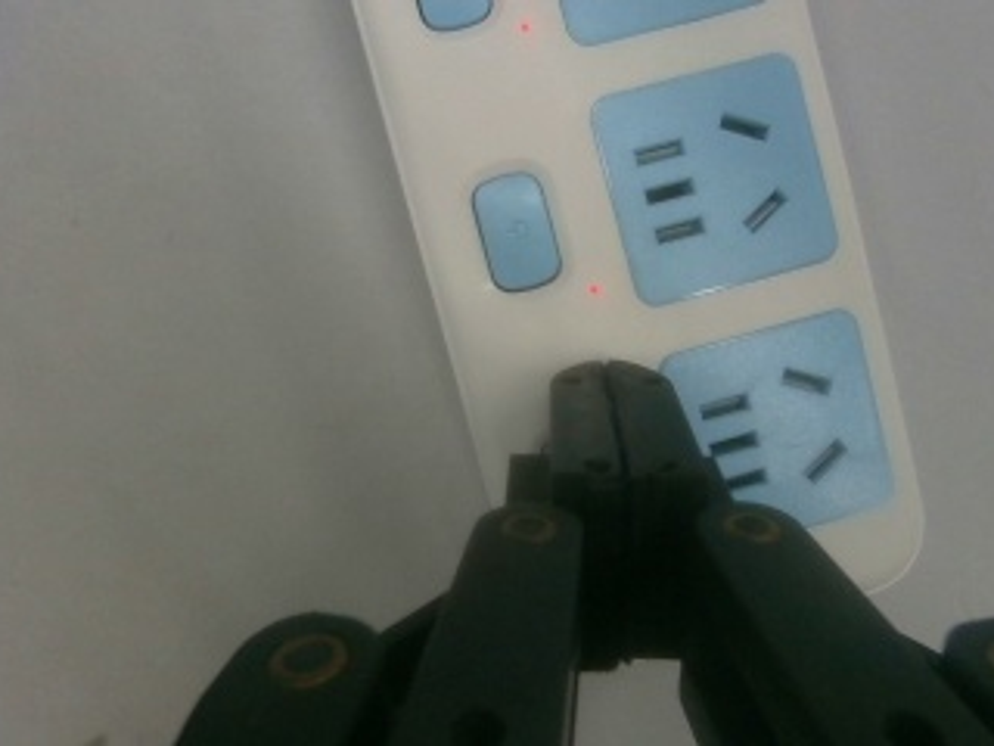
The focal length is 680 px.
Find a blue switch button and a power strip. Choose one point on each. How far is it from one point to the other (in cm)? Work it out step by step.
Blue switch button: at (517, 234), depth: about 10.6 cm
Power strip: at (417, 188), depth: about 10.6 cm
Offset across the image: about 1.7 cm
Depth offset = 10.6 - 10.6 = 0.0 cm
Distance = sqrt(offset across the image^2 + depth offset^2) = sqrt(1.7^2 + 0.0^2) = 1.7 cm
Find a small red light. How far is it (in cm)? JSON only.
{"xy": [594, 287], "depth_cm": 10.8}
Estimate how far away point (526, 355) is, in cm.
10.8
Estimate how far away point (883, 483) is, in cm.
11.2
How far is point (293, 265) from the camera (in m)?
0.133
